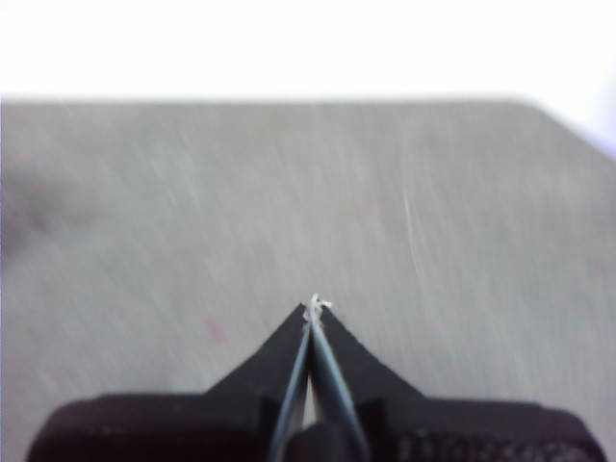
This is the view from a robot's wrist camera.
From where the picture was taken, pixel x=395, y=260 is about 35.3 cm away.
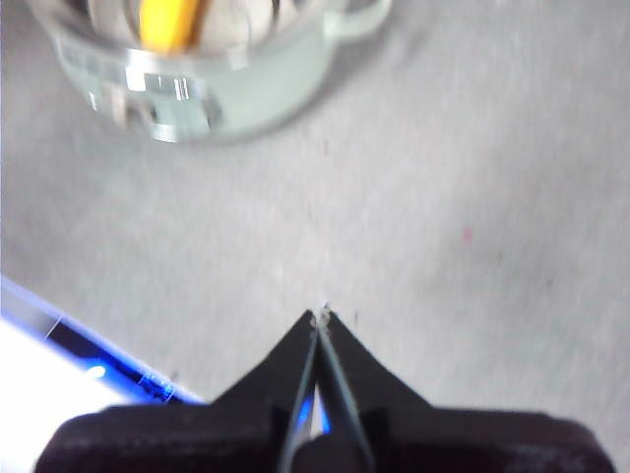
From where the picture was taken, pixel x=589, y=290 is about 42.2 cm away.
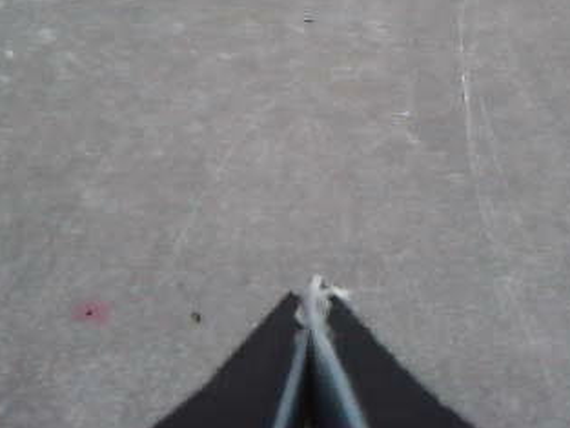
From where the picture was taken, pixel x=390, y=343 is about 28.6 cm away.
